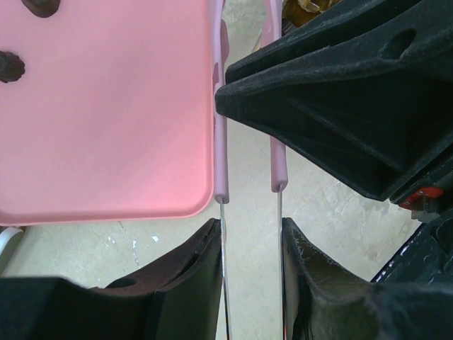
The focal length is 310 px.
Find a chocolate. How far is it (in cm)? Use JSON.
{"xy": [2, 63], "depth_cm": 27.1}
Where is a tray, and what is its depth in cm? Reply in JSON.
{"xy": [90, 134], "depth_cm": 30.6}
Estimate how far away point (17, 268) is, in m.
0.290
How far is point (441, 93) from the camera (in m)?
0.085
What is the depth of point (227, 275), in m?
0.348
